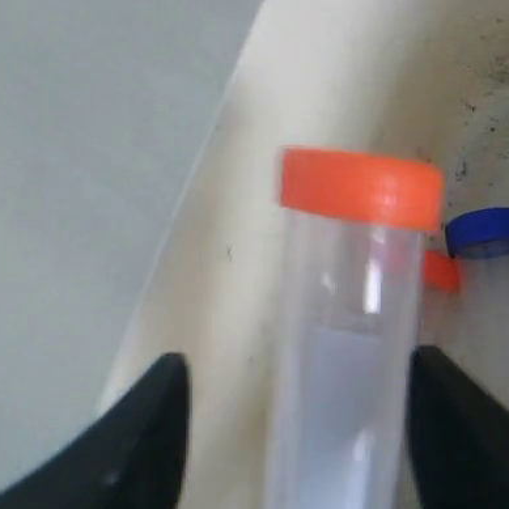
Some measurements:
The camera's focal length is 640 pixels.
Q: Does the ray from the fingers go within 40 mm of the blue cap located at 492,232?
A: No
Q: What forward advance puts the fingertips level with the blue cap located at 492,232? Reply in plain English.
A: The gripper's remaining advance to be level with the blue cap located at 492,232 is 15 cm.
